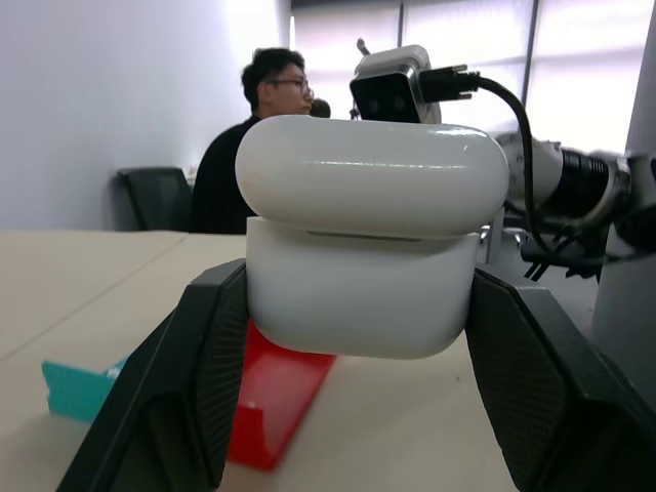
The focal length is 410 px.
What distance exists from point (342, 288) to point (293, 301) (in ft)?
0.036

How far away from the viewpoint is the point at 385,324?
8.6 cm

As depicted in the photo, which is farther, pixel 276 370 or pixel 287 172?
pixel 276 370

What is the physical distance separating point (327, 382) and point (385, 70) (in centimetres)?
20.3

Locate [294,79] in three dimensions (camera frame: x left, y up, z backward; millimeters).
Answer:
(82, 434, -1042)

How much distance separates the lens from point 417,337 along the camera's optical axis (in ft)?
0.285

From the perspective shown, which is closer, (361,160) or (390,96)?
(361,160)

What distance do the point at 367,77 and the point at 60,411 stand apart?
260 mm

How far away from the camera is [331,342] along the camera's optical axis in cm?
9.0

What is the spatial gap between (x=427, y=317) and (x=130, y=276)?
475 mm

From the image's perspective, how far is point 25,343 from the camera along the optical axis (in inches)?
12.60

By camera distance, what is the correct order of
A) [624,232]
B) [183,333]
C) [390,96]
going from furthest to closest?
[624,232]
[390,96]
[183,333]

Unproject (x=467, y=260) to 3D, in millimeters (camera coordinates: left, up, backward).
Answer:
(-30, -3, -86)

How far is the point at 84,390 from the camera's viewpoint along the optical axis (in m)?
0.225

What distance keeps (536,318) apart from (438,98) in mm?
196

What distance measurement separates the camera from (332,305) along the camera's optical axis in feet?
0.283

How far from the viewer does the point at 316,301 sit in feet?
0.284

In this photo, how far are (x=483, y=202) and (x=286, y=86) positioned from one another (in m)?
1.051

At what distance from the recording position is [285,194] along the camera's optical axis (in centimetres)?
7.8

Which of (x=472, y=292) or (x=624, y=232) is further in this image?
(x=624, y=232)

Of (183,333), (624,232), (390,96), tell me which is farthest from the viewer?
(624,232)

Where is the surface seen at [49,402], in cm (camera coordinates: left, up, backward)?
(15.9, -8.9, -23.1)

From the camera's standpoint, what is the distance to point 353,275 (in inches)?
3.36
